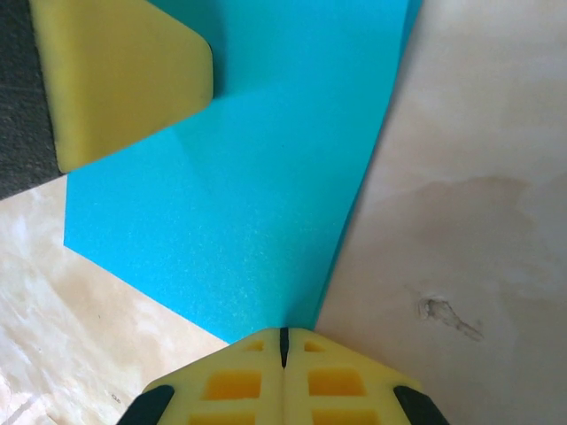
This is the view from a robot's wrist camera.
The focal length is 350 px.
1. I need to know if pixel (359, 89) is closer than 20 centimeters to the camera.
yes
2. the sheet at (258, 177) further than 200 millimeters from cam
no
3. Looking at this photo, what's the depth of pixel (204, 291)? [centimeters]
10 centimeters
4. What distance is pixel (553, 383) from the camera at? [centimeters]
7 centimeters
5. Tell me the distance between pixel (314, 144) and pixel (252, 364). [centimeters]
5 centimeters
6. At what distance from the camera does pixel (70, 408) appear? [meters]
0.16 meters
